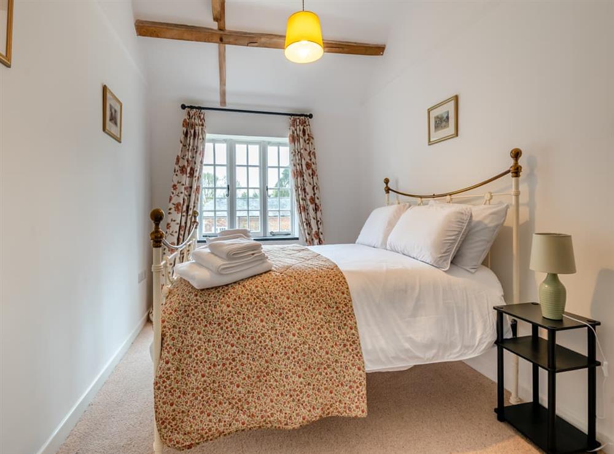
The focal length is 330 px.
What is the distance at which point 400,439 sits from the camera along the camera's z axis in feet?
5.35

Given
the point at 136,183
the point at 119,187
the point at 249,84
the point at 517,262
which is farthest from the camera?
the point at 249,84

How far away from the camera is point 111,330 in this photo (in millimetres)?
2354

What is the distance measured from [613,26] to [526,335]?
63.9 inches

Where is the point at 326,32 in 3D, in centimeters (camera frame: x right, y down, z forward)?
(20, -202, 337)

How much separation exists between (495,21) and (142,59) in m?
3.17

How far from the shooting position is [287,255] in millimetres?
2180

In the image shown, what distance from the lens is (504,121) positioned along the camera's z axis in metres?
2.11

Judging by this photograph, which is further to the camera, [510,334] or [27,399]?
[510,334]

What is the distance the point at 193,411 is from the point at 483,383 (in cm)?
188

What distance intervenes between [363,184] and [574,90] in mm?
2680

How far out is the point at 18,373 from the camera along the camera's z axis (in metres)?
1.32

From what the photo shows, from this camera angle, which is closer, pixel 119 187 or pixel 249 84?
pixel 119 187

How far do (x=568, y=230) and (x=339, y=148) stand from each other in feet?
9.69

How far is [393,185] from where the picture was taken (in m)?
3.57

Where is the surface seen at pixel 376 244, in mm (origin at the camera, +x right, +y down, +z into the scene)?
(580, 149, 2729)

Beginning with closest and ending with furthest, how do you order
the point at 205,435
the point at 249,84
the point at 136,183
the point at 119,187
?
the point at 205,435 → the point at 119,187 → the point at 136,183 → the point at 249,84

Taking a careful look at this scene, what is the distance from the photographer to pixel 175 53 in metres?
3.44

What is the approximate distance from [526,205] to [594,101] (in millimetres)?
613

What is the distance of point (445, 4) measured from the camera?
2.66 m

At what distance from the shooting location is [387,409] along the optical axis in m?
1.89

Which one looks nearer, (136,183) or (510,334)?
(510,334)

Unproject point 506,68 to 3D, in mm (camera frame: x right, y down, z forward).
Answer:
(1283, -1017, 2088)
